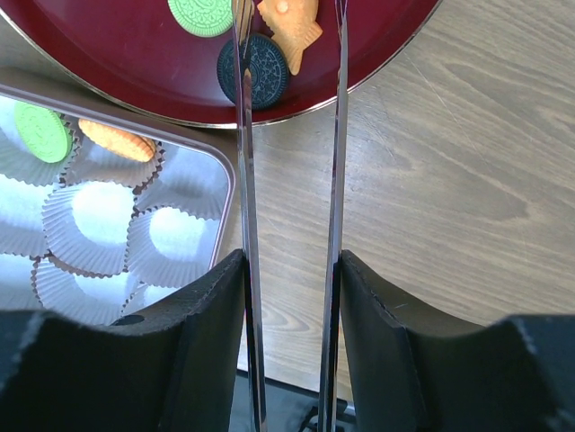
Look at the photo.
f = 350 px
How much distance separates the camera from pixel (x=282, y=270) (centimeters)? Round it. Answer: 30 centimeters
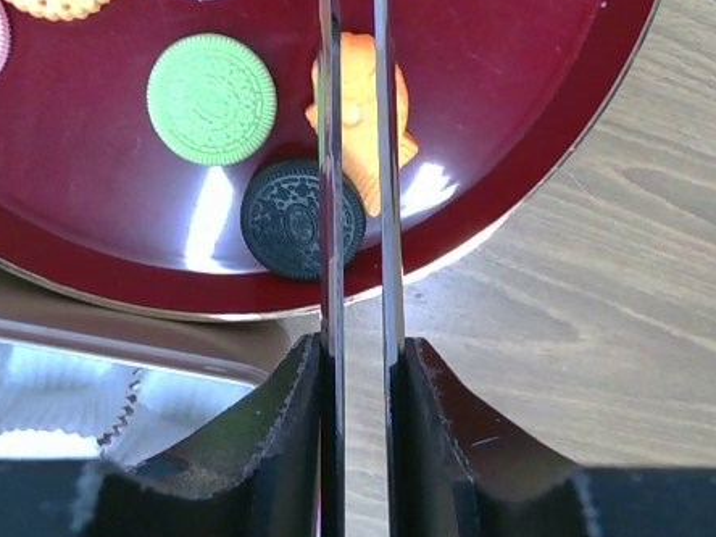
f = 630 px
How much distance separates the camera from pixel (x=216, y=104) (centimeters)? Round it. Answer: 22 centimeters
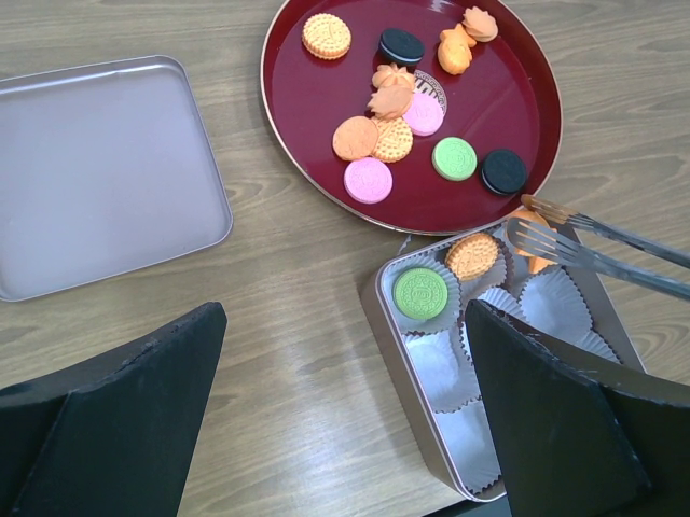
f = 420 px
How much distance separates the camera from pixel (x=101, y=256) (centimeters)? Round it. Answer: 33 centimeters
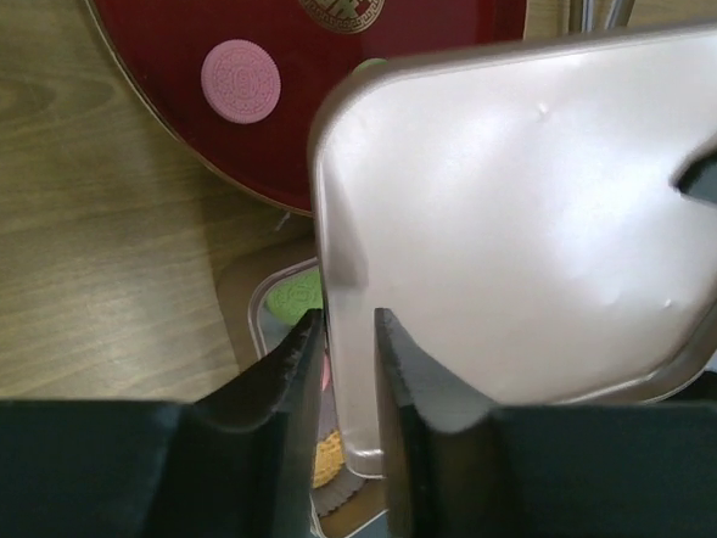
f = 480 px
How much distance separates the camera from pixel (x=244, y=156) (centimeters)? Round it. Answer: 28 centimeters
